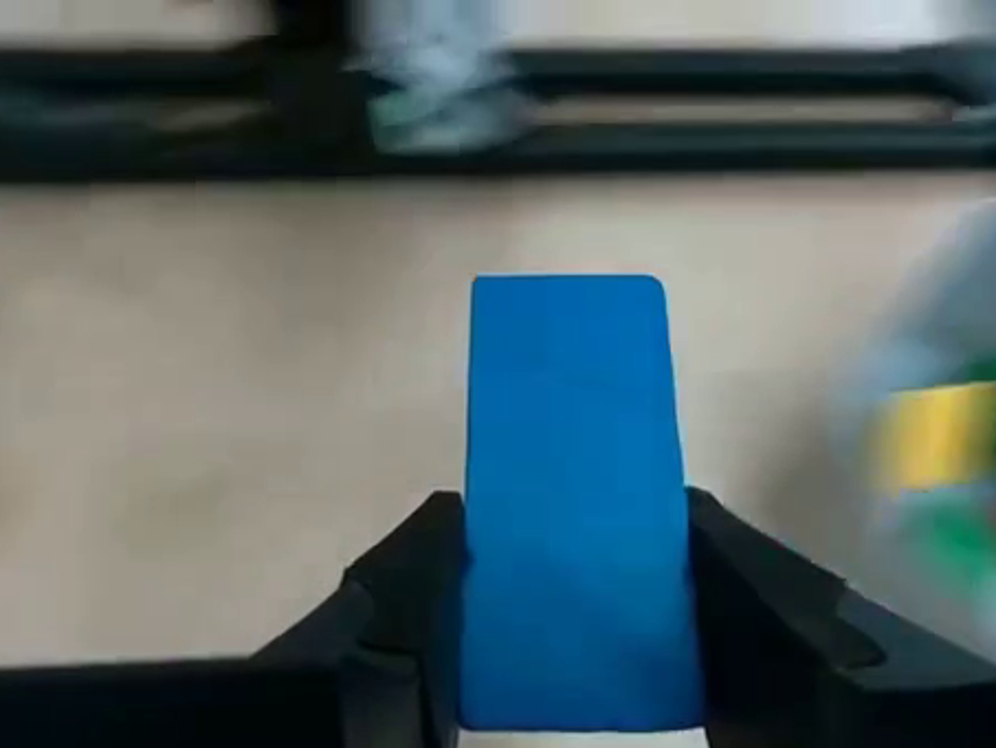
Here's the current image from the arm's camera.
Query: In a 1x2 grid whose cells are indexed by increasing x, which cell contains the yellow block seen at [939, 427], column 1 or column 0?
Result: column 1
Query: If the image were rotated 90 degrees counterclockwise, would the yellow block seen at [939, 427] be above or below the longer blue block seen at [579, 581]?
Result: above
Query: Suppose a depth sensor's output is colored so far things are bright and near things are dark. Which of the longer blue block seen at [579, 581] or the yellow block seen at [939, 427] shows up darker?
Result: the longer blue block
